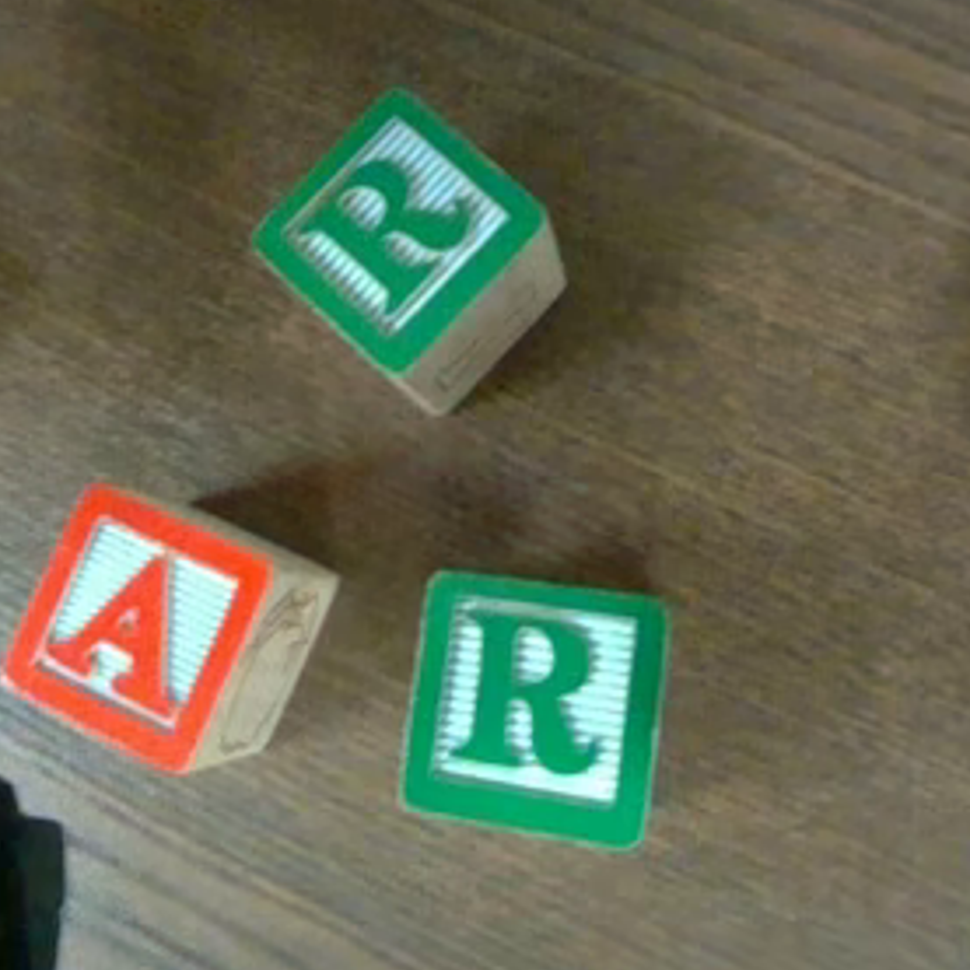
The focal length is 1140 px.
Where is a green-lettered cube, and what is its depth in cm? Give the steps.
Position in the image: (534, 726)
Opposite edges: (416, 691), (659, 726)
Apparent span = √((659 - 416)² + (726 - 691)²) = 246 px
Actual span ≈ 3.0 cm
Distance from the camera = focal length · actual span / apparent span = 1140 · 3.0 / 246 = 13.9 cm
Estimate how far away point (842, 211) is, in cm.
17.3
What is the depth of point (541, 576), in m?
0.172
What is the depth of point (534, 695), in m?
0.139
